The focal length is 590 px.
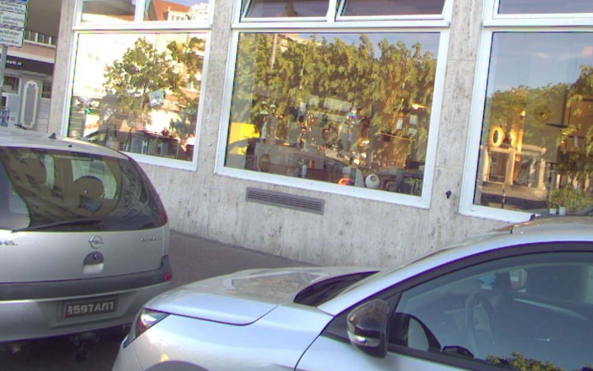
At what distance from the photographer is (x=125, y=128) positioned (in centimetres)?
986

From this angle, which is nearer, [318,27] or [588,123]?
[318,27]

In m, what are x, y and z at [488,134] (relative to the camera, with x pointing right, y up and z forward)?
(2.21, 0.57, 6.58)

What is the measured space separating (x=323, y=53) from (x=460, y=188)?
33.0 feet

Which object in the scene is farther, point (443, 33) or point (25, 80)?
point (25, 80)

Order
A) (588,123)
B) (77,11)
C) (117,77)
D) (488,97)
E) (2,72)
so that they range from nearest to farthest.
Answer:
(488,97)
(77,11)
(117,77)
(588,123)
(2,72)

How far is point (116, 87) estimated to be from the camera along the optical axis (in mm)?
11272

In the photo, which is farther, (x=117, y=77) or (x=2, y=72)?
(x=2, y=72)

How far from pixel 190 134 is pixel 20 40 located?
8.12ft

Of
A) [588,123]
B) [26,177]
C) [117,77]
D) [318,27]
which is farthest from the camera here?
[588,123]

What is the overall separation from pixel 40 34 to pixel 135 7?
22.0 feet

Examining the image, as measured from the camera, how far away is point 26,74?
26.4 m

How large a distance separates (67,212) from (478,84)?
14.2 ft

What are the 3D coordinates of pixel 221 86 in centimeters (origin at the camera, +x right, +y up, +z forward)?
(-103, 133, 834)

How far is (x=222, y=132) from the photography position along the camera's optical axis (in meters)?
8.29

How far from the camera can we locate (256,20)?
28.0 ft

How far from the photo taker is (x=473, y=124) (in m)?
6.26

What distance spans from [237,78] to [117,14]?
409 cm

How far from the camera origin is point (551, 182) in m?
10.8

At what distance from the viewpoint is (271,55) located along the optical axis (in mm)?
17201

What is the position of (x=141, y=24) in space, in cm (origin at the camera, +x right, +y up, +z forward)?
(-238, 242, 942)

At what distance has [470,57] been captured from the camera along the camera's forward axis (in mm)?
6214

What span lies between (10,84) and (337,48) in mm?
18879
